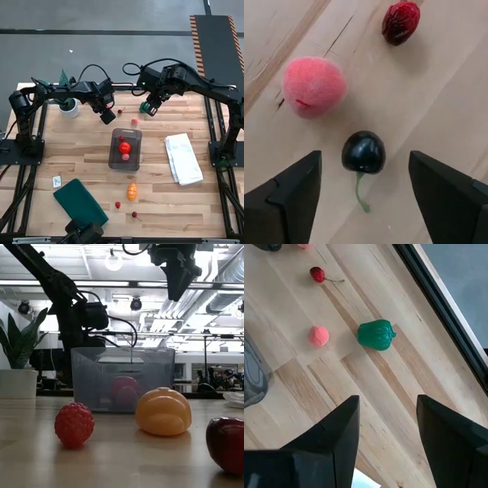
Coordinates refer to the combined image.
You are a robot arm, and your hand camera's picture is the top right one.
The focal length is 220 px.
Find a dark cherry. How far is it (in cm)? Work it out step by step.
Position in the image: (362, 152)
Opposite edges: (341, 163), (375, 174)
Size in the image = √((375 − 341)² + (174 − 163)²) = 36 px
Actual size ≈ 2.0 cm
Distance from the camera = focal length × actual size / size in the image = 220 × 2.0 / 36 = 12.2 cm
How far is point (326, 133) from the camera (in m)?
0.135
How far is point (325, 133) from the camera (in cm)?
13.5
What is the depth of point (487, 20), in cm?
14.0
